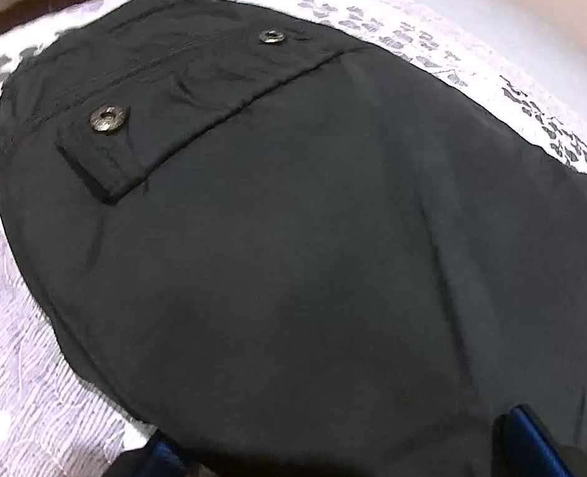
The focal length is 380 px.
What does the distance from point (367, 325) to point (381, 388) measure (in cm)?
1.7

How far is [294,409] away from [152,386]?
0.035 meters

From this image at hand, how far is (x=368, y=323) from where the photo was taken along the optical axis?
10.2 cm

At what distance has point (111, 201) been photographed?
104 millimetres

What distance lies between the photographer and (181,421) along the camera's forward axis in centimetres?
8.0

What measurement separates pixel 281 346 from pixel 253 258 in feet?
0.080

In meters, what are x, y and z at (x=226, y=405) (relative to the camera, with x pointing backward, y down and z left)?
(-0.083, 0.038, 0.017)

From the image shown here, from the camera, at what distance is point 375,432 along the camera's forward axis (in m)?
0.086

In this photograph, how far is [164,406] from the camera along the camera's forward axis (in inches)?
3.17

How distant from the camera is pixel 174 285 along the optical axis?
0.311 feet

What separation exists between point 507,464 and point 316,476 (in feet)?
0.191

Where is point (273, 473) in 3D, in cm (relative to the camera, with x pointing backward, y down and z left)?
(-7.8, 5.4, 0.6)

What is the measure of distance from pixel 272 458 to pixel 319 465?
0.011m

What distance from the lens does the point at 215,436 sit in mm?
80

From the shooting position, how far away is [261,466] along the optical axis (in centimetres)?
7.8

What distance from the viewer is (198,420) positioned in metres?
0.081

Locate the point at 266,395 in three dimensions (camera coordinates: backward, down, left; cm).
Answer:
(-8.6, 3.7, 0.7)

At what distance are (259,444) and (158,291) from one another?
4.5 centimetres
